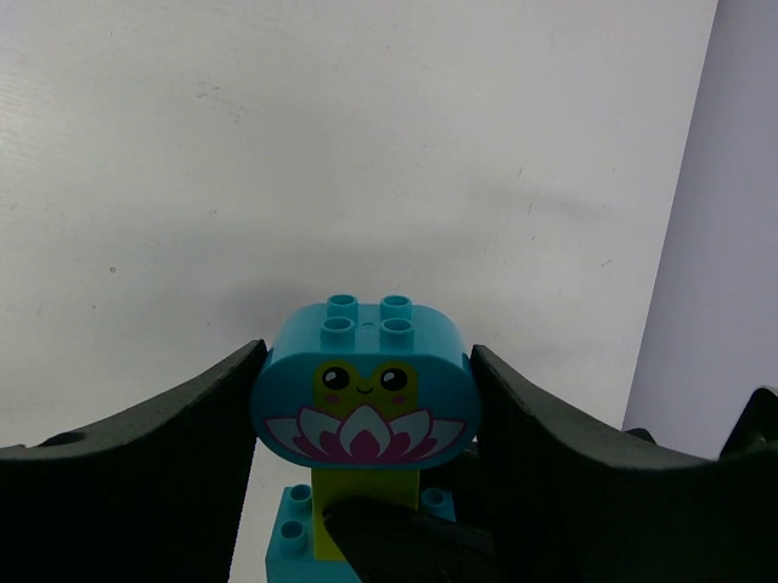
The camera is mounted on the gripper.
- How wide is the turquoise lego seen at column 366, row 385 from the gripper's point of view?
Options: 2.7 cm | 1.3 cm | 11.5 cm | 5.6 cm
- 5.6 cm
